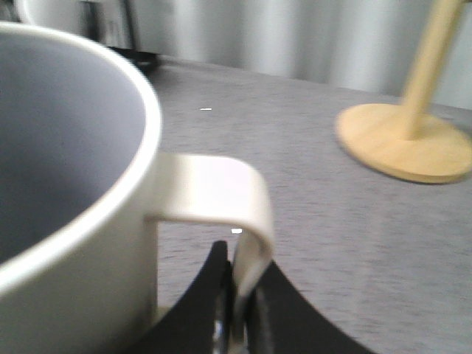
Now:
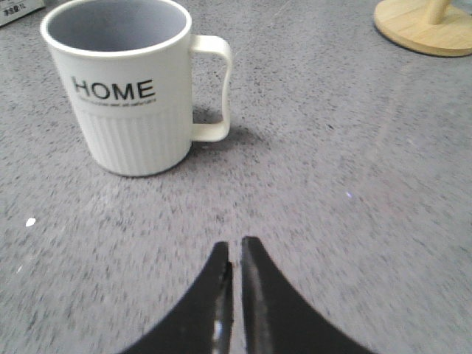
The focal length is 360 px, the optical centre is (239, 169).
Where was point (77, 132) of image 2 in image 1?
out of view
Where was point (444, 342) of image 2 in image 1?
out of view
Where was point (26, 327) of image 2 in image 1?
out of view
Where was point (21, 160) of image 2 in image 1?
out of view
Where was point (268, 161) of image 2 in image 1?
out of view
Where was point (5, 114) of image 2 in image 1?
out of view
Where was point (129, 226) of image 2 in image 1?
out of view
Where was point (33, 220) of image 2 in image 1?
out of view
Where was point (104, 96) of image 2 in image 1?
out of view
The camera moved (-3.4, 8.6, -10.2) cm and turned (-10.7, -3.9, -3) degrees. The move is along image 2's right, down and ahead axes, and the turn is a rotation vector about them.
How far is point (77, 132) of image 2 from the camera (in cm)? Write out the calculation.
Same point in image 1: out of view, so can't triangulate
Estimated depth: about 28.4 cm
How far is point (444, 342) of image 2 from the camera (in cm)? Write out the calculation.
Same point in image 1: out of view, so can't triangulate
Estimated depth: about 18.5 cm
